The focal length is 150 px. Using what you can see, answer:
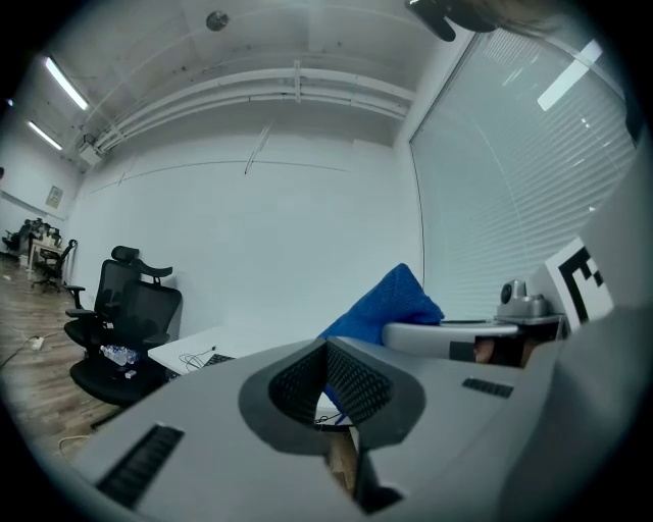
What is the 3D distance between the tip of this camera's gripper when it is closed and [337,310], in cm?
94.0

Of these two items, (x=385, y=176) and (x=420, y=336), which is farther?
(x=385, y=176)

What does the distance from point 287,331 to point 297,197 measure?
985mm

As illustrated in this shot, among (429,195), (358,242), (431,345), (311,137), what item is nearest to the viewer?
(431,345)

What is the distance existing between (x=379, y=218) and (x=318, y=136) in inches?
40.77

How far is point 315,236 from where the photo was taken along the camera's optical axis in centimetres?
108.8

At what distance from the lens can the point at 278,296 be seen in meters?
0.994

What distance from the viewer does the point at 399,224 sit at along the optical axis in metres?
1.156

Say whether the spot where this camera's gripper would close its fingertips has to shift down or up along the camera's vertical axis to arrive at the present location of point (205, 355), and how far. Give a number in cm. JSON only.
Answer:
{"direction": "down", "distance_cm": 35.6}

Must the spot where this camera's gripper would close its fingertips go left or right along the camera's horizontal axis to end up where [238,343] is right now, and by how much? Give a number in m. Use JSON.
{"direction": "left", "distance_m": 0.500}

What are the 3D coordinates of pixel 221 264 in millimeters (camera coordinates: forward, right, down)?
(1000, -767, 24)

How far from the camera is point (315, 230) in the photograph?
1095mm

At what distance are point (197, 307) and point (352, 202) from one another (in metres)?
1.439

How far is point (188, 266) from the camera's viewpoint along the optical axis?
97.3 centimetres

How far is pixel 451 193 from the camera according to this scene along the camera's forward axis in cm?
65.3

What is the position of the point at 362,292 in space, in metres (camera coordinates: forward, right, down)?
(1.042, 0.247, 0.215)

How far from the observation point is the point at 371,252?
1.100m

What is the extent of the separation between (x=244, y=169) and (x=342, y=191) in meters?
0.885

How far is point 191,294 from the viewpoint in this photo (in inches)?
36.97

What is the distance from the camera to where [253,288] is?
99.1 centimetres

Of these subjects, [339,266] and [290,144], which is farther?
[290,144]

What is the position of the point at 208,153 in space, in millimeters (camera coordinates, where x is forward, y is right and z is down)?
(1156, -1214, -1109)

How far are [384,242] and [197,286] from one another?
145.8 centimetres

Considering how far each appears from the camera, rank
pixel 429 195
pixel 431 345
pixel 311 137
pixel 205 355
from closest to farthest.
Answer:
pixel 431 345
pixel 205 355
pixel 429 195
pixel 311 137

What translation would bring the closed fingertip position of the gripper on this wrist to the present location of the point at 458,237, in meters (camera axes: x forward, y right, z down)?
(0.502, 0.630, -0.171)

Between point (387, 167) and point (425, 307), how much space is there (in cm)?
155.6
